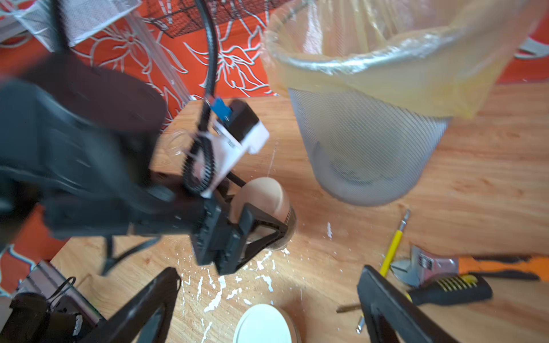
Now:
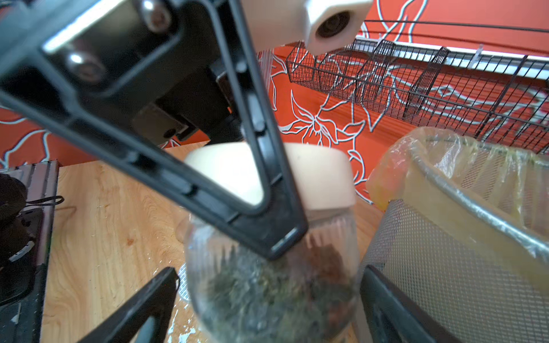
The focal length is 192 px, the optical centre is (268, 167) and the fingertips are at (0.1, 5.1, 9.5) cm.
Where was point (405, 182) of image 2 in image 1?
[277, 72]
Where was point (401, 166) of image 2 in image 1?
[270, 62]
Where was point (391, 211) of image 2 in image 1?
[293, 97]
